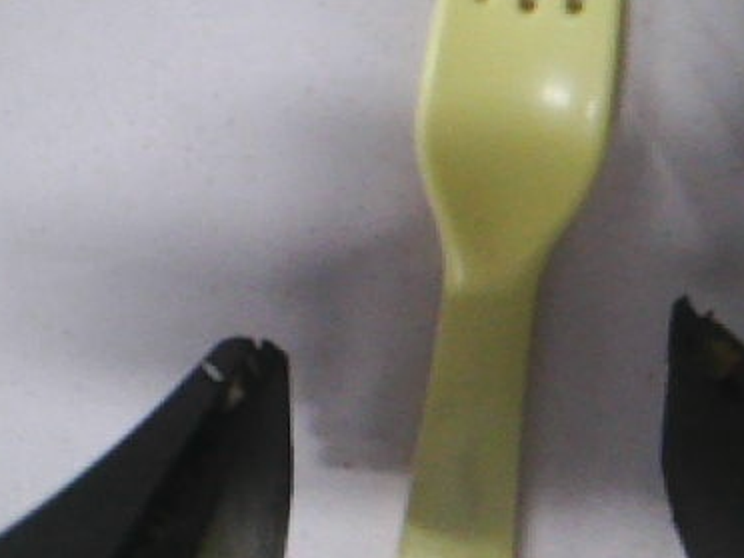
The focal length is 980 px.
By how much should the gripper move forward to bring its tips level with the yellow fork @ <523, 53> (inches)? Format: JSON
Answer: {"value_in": 1.0}
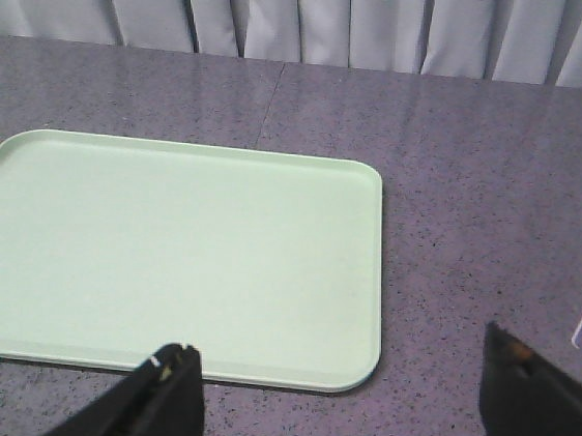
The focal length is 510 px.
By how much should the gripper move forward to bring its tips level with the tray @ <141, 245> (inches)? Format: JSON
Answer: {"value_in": 11.6}
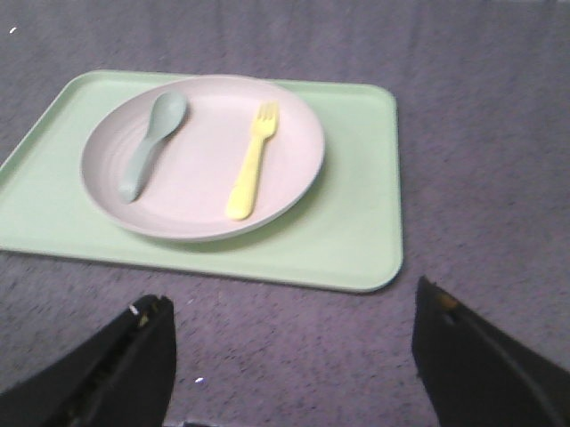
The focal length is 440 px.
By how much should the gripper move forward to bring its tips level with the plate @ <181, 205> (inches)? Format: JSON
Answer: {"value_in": 10.8}
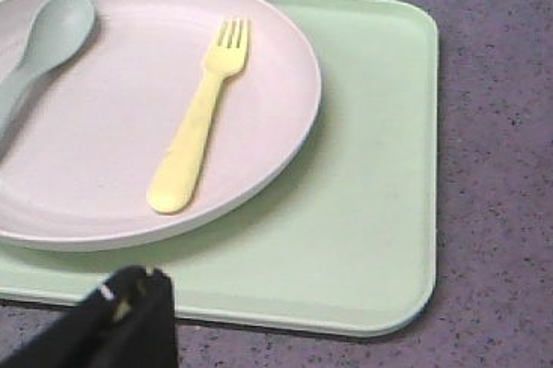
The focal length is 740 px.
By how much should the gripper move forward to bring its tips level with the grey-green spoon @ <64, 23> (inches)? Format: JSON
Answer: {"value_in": 14.1}
